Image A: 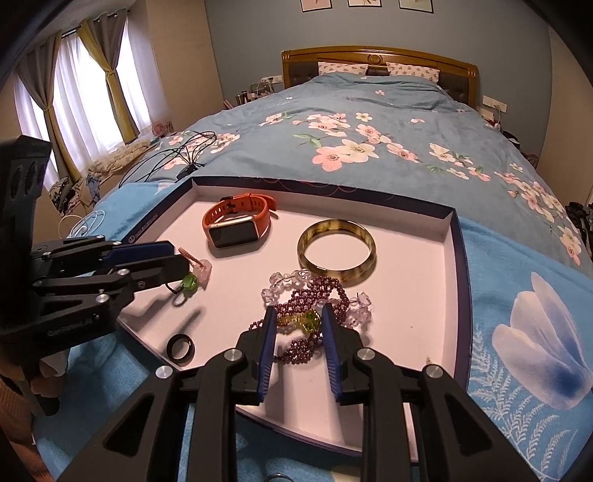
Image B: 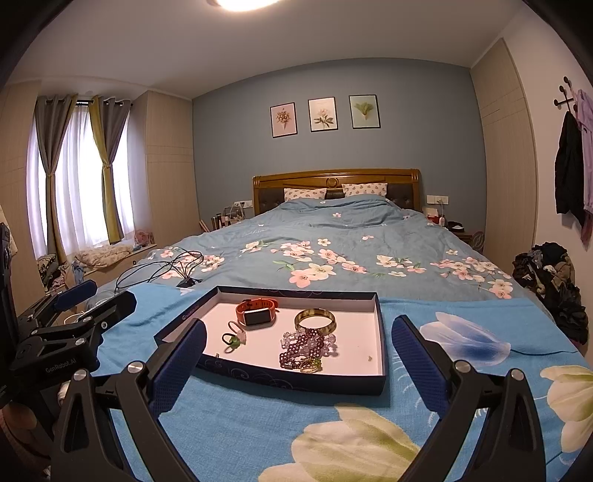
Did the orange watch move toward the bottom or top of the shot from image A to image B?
Bottom

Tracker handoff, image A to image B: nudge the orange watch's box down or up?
Down

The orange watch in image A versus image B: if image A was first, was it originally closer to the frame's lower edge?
No

